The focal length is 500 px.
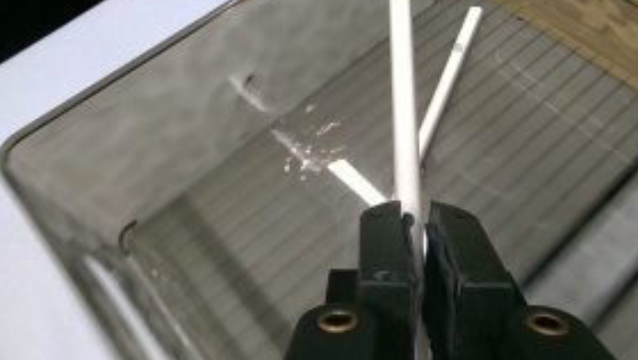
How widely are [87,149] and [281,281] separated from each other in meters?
0.095

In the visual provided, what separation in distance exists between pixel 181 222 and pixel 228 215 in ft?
0.078

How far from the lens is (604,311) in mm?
188

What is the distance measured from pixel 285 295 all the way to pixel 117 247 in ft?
0.279

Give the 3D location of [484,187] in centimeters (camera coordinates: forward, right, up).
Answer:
(22.5, 7.7, -0.4)

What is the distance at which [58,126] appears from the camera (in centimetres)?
18.9

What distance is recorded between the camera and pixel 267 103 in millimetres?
253

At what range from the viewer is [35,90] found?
30.7cm

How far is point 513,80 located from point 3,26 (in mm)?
318

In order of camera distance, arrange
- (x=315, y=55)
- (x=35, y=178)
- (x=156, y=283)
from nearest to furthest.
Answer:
(x=35, y=178) < (x=156, y=283) < (x=315, y=55)

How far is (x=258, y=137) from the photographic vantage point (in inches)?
10.24

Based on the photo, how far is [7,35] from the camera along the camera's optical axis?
34.1 cm

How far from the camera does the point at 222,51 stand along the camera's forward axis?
216 mm

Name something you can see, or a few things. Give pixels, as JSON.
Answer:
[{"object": "thin white stick", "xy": [399, 69]}]

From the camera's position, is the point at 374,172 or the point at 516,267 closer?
the point at 516,267

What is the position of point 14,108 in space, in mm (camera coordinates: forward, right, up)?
(302, -173, 41)

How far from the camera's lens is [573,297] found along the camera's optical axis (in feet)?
0.632

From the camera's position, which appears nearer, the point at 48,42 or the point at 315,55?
the point at 315,55
